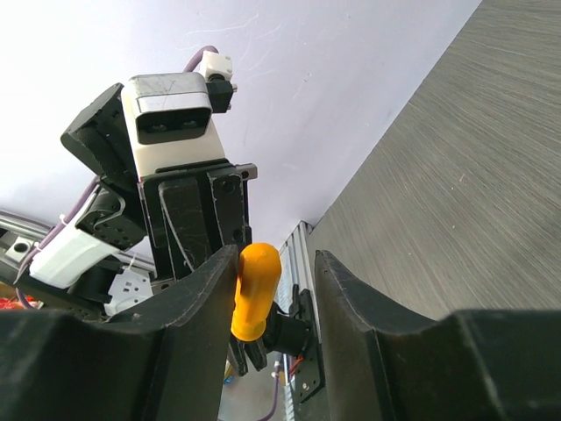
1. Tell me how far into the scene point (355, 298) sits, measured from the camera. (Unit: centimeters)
About 8.6 cm from the camera.
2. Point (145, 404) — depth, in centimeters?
Roughly 5.7 cm from the viewpoint.
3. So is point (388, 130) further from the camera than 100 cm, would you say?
no
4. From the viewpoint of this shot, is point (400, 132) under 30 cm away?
no
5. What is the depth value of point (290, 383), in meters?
Roughly 0.599 m.
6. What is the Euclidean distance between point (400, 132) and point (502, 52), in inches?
Straight line: 7.4 in.
